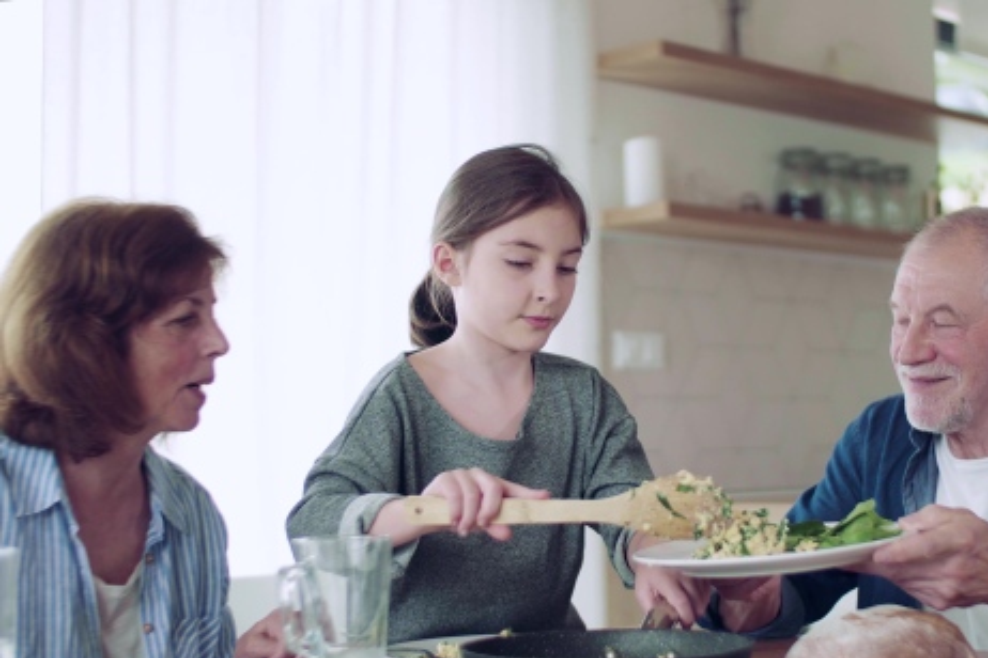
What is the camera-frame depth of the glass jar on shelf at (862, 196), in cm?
435.2
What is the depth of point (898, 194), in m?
4.46
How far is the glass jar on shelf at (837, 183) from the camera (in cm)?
429.3
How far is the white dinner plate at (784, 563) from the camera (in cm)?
139.6
